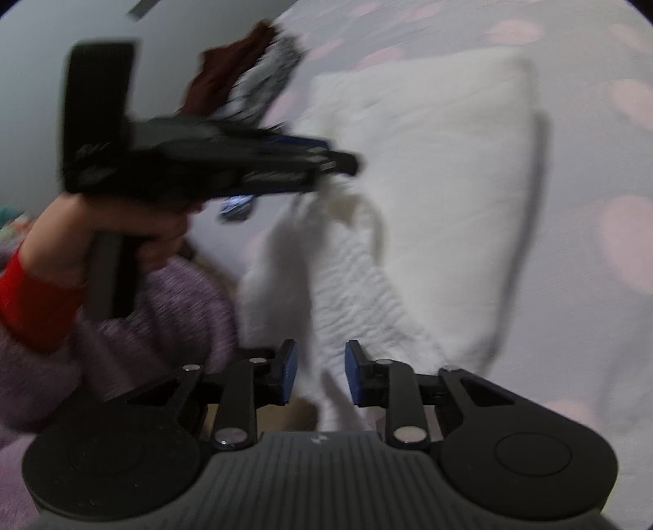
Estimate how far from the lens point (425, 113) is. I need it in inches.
Roughly 7 inches from the viewpoint.
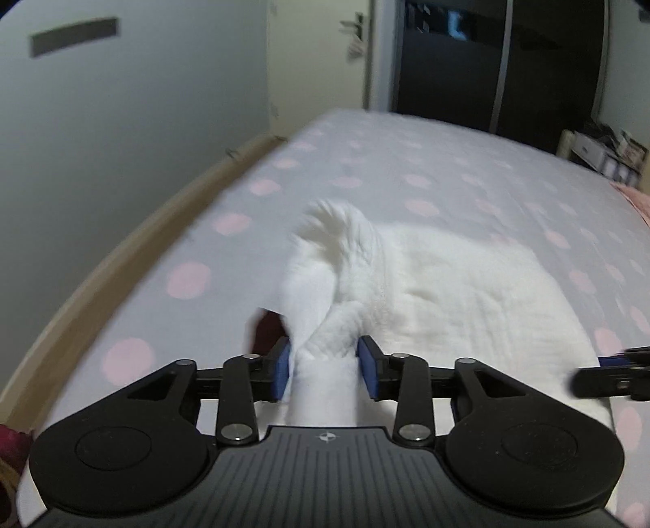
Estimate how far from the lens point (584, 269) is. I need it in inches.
Roughly 18 inches from the viewpoint.
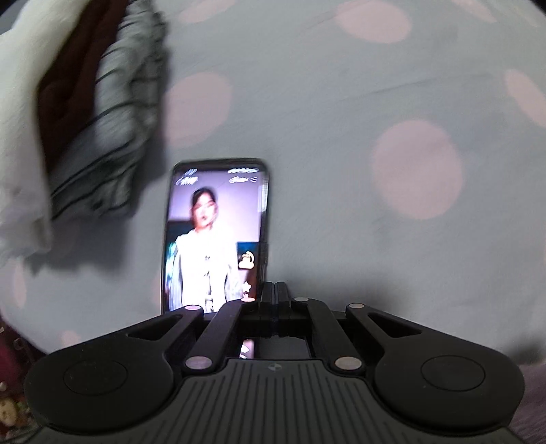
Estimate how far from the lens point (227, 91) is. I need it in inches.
Roughly 8 inches from the viewpoint.
